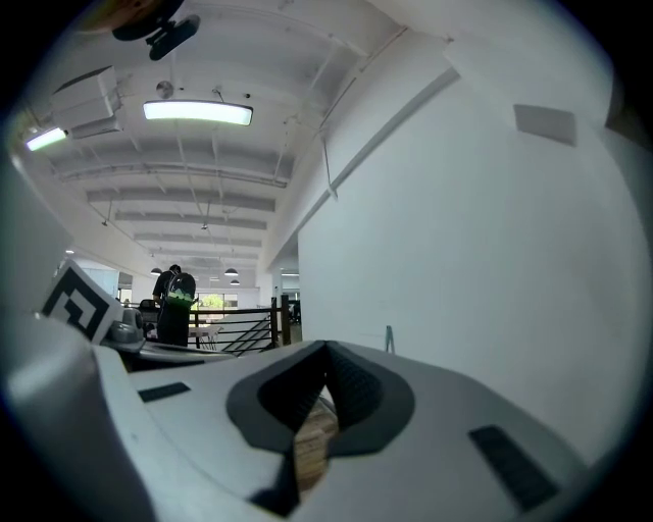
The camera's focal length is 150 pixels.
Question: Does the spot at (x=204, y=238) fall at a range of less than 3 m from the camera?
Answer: no

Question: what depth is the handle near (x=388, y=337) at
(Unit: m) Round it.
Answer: approximately 0.8 m

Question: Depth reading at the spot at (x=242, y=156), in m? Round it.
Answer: approximately 2.1 m

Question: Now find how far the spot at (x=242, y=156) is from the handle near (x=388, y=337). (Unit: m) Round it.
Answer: approximately 3.1 m

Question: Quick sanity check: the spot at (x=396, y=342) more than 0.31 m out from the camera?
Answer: yes

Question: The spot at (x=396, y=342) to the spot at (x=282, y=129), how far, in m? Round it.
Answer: approximately 2.8 m

